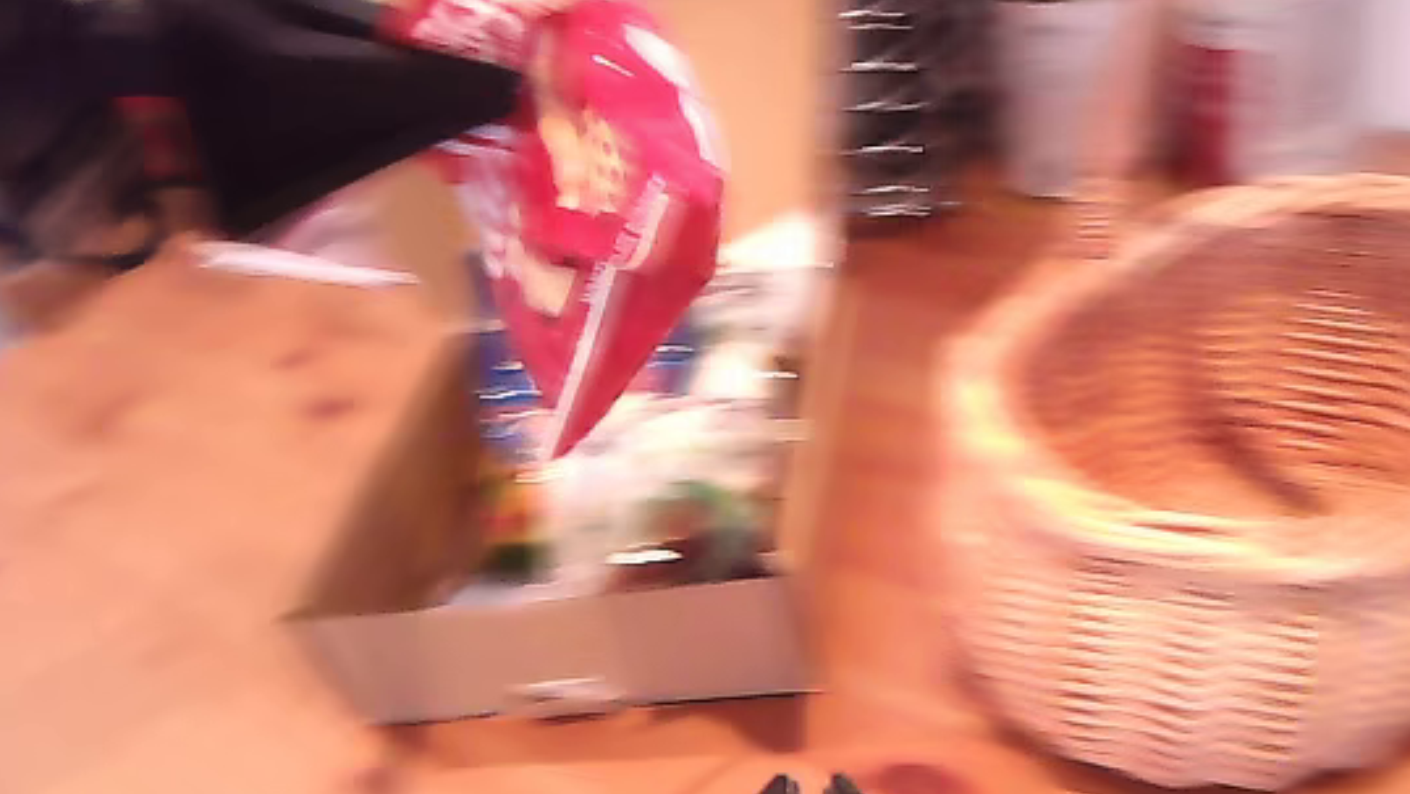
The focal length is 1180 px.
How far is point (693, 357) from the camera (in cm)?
53.0
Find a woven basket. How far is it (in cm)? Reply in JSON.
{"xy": [1272, 486], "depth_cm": 48.7}
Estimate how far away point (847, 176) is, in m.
0.70
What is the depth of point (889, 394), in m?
0.59
